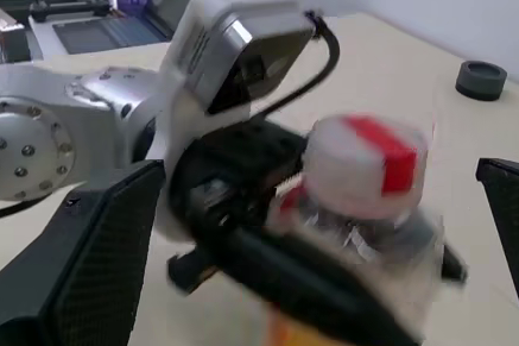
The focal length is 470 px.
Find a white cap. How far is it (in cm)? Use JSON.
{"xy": [364, 159], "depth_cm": 14.0}
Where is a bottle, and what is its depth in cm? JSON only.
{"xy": [355, 207], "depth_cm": 14.6}
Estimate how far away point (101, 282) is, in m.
0.069
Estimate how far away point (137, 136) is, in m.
0.222
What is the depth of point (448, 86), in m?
0.672
